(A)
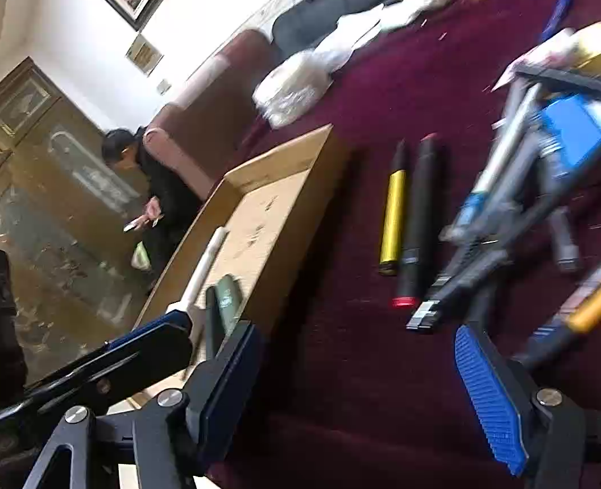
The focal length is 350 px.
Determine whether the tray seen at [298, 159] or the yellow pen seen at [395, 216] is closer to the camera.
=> yellow pen
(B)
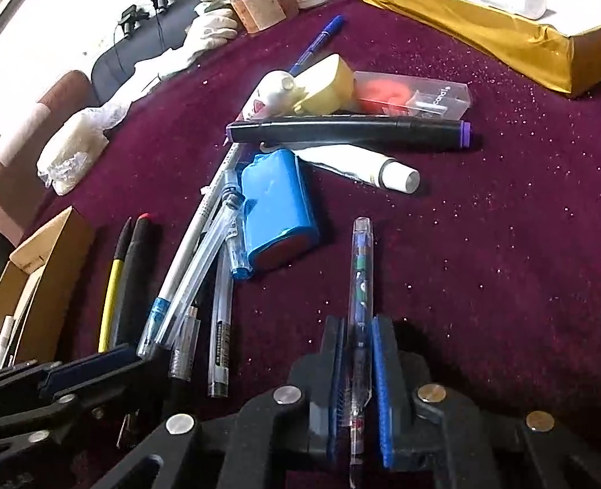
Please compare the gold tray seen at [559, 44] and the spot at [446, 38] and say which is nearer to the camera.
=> gold tray seen at [559, 44]
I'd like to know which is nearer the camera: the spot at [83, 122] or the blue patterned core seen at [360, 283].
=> blue patterned core seen at [360, 283]
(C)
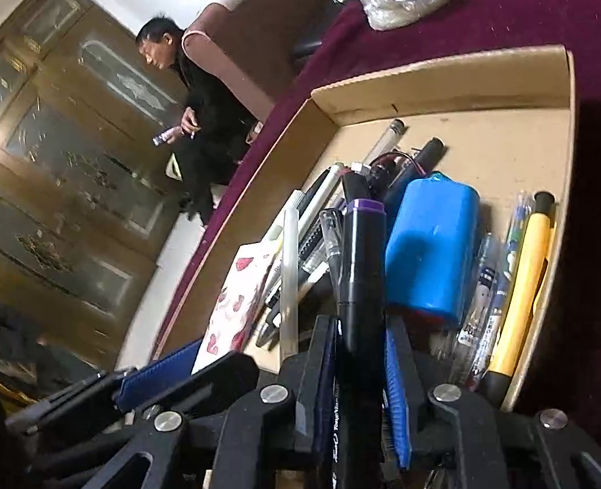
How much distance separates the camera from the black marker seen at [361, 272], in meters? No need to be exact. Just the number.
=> 0.1
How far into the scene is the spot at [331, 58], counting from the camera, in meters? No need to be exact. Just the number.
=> 0.4
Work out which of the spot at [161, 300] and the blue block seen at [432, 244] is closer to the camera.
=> blue block seen at [432, 244]
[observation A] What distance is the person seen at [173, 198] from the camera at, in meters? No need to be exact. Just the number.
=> 1.7
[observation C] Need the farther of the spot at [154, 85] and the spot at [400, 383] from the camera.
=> spot at [154, 85]
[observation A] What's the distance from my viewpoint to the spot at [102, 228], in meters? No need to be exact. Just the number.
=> 2.9
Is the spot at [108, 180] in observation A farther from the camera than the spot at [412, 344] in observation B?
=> Yes.
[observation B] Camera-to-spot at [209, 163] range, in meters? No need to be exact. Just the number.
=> 0.3
